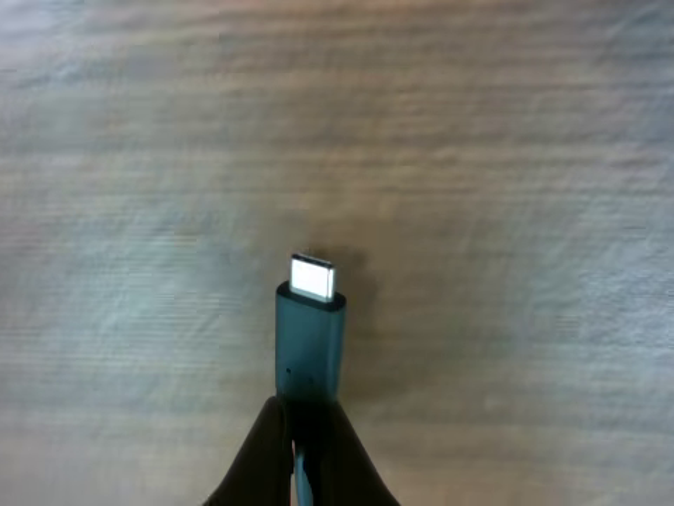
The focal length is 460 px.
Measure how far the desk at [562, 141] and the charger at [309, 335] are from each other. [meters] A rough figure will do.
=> ~0.05 m
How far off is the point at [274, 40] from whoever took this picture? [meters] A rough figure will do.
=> ~0.06 m
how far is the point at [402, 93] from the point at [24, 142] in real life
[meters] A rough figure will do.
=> ~0.06 m
